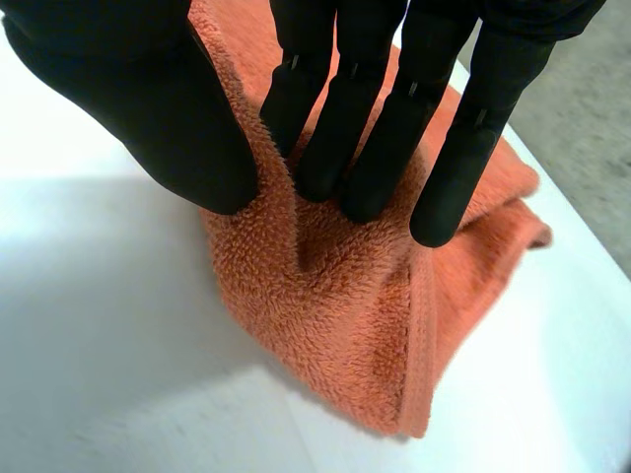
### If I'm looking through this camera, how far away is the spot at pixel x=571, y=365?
9.3 inches.

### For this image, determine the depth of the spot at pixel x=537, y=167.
20.4 inches.

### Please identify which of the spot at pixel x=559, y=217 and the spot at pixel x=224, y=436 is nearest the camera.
The spot at pixel x=224, y=436.

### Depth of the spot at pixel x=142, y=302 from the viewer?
4.2 inches.

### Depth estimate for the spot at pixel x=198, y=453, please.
3.7 inches.

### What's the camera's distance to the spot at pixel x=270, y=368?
4.6 inches.

